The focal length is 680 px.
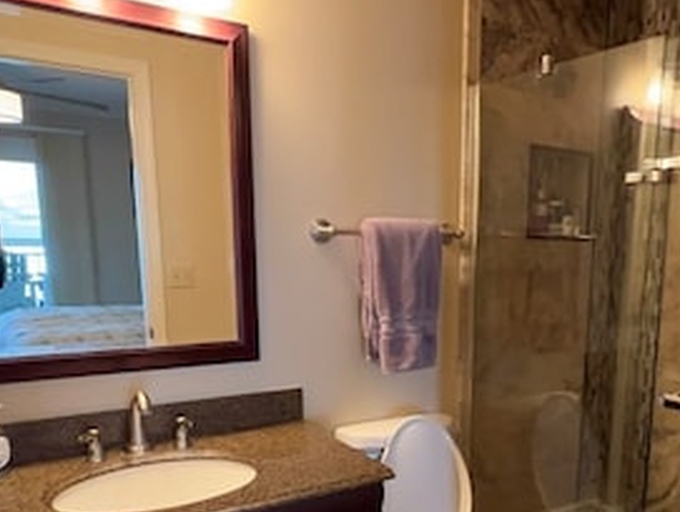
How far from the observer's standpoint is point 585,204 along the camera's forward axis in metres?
2.41

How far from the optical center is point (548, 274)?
2389mm

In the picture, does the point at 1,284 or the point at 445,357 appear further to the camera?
the point at 445,357

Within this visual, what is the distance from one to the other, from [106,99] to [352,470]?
1.06 m

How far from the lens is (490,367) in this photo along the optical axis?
7.64 feet

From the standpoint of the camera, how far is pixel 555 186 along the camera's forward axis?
239 cm

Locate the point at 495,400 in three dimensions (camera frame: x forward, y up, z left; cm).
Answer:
(234, -52, -56)

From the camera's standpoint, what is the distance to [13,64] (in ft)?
5.76

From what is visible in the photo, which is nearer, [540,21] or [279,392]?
[279,392]

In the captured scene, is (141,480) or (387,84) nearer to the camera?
(141,480)

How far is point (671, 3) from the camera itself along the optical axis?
241 centimetres

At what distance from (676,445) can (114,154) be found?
6.69 ft

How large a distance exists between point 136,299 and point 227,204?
335mm

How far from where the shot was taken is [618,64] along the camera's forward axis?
233cm

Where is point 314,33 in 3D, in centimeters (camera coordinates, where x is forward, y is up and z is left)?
(203, 58, 4)

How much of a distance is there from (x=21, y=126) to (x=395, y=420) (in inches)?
47.2

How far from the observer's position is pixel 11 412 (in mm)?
1701

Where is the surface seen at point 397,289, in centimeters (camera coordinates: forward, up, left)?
(205, -11, -18)

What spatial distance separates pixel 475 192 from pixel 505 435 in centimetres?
87

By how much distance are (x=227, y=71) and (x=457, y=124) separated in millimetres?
723

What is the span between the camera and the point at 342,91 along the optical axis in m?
2.07
